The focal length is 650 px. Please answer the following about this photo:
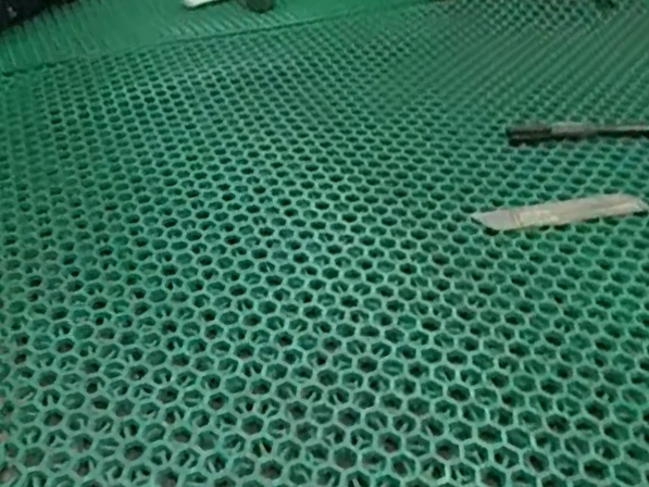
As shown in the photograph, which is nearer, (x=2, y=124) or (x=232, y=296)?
(x=232, y=296)

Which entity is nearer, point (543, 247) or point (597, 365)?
point (597, 365)

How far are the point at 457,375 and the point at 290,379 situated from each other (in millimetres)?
78

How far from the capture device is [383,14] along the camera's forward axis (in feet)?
2.175

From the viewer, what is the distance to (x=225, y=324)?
1.088ft

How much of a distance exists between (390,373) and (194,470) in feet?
0.334

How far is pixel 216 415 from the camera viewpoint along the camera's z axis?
0.290m

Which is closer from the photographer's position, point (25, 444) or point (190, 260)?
point (25, 444)

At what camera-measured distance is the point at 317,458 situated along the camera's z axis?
27.7cm

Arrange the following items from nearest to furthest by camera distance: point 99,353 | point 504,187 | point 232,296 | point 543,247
point 99,353
point 232,296
point 543,247
point 504,187

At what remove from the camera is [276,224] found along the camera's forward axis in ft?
1.288

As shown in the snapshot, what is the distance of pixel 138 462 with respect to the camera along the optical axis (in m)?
0.270

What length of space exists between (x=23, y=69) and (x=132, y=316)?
30.6 centimetres

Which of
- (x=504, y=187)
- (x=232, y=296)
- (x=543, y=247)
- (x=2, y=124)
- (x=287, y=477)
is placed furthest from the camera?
(x=2, y=124)

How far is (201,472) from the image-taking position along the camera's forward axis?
0.269 meters

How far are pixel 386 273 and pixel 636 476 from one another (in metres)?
0.150

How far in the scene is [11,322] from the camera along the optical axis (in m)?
0.324

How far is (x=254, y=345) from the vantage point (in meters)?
0.322

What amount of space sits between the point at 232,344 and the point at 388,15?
448 millimetres

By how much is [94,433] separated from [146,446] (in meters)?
0.025

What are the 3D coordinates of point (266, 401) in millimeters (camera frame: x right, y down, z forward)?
(-27, 73, 297)

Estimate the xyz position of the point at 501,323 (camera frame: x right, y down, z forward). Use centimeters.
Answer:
(8.9, 4.1, 34.1)

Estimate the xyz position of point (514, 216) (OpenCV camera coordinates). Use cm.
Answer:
(11.4, -1.6, 40.8)
